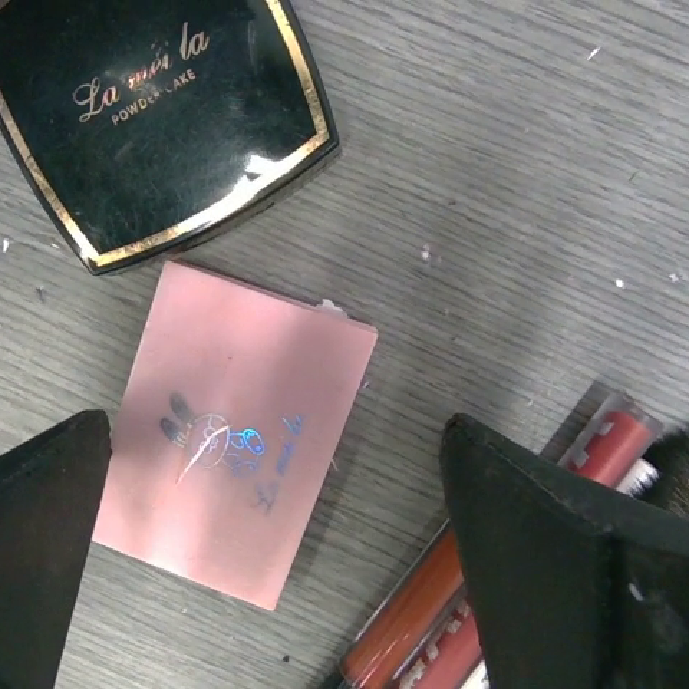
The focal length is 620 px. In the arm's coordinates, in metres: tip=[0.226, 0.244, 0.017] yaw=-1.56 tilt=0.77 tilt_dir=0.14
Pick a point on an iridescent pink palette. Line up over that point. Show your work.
Iridescent pink palette: at (250, 365)
Spot straight below the gripper: (269, 427)
Offset right in the image ≈ -0.004 m
Offset up in the image ≈ 0.015 m
Image right, in the arm's axes = (cos(yaw), sin(yaw)) = (cos(-1.56), sin(-1.56)) = (0.011, -1.000)
Image up, in the arm's axes = (-sin(yaw), cos(yaw)) = (1.000, 0.011)
Move = offset right * image right + offset up * image up = -0.004 * (0.011, -1.000) + 0.015 * (1.000, 0.011) = (0.015, 0.004) m
Goal = tip + move = (0.226, 0.244) + (0.015, 0.004) = (0.241, 0.248) m
Distance to move = sqrt(0.015^2 + 0.004^2) = 0.016 m
Lined up before moving (within 0.02 m)? 0.016 < 0.02, so yes
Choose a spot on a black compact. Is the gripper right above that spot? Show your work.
Black compact: at (157, 96)
Spot straight below the gripper: (269, 427)
Offset right in the image ≈ -0.021 m
Offset up in the image ≈ 0.072 m
Image right, in the arm's axes = (cos(yaw), sin(yaw)) = (cos(-1.56), sin(-1.56)) = (0.011, -1.000)
Image up, in the arm's axes = (-sin(yaw), cos(yaw)) = (1.000, 0.011)
Move = offset right * image right + offset up * image up = -0.021 * (0.011, -1.000) + 0.072 * (1.000, 0.011) = (0.072, 0.022) m
Goal = tip + move = (0.226, 0.244) + (0.072, 0.022) = (0.298, 0.266) m
Distance to move = sqrt(0.072^2 + 0.022^2) = 0.075 m
Lined up (within 0.02 m)? 0.075 >= 0.02, so no
